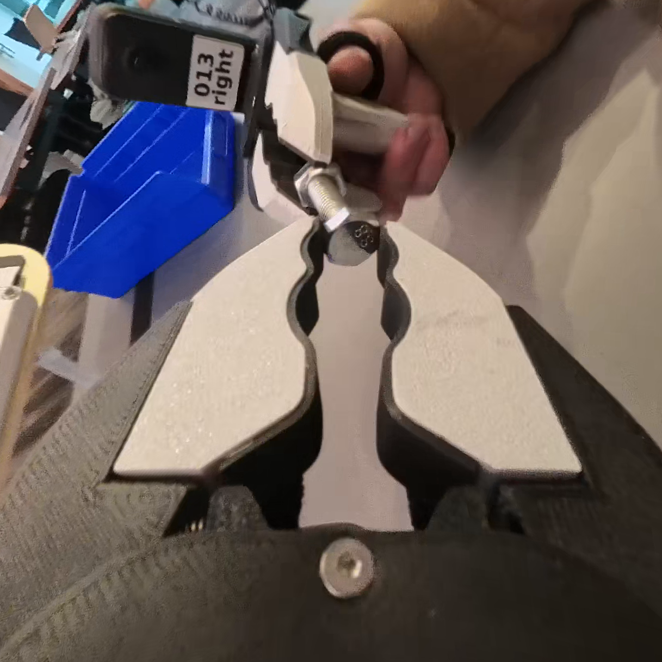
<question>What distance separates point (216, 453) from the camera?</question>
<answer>I'd say 0.069 m.</answer>
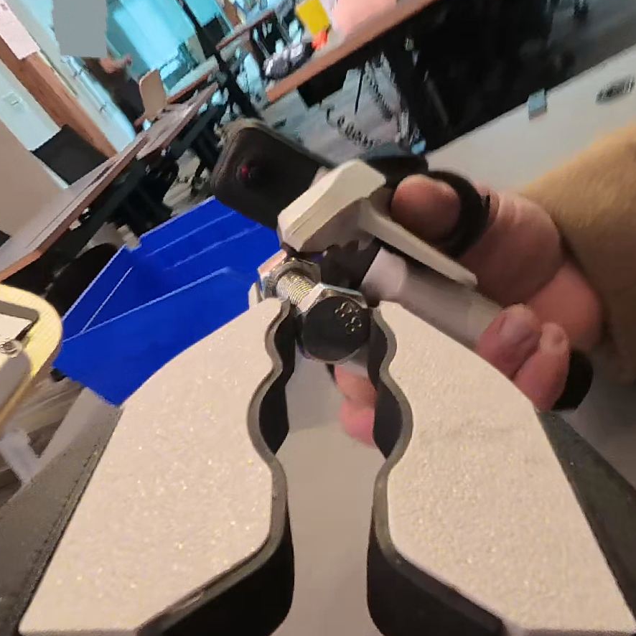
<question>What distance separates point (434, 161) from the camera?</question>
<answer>I'd say 0.688 m.</answer>
